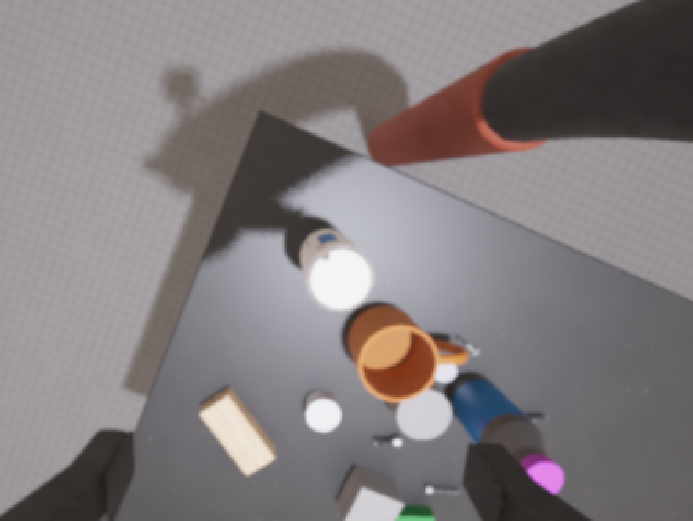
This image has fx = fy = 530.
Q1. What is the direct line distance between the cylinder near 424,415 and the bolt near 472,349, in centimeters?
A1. About 9.2 centimeters.

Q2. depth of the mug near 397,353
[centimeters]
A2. About 55.6 centimeters.

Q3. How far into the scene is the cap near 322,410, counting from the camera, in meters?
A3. About 0.531 meters.

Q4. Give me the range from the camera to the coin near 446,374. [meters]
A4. About 0.568 meters.

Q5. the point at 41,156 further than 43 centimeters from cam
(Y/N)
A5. Y.

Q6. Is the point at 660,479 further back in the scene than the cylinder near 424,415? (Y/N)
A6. Y.

